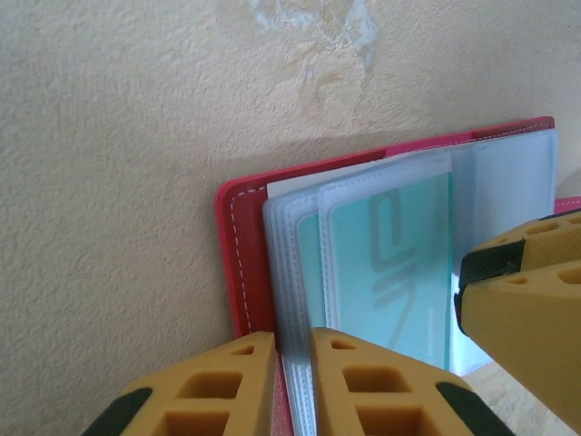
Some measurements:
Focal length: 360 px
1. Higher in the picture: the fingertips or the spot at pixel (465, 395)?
the fingertips
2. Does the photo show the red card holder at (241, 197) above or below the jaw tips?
above
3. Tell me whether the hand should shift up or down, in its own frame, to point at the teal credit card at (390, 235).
up
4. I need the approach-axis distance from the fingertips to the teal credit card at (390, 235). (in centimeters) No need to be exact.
2 centimeters
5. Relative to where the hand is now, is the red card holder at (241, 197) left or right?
left
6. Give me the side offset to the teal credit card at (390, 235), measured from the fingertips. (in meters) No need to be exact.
right 0.03 meters
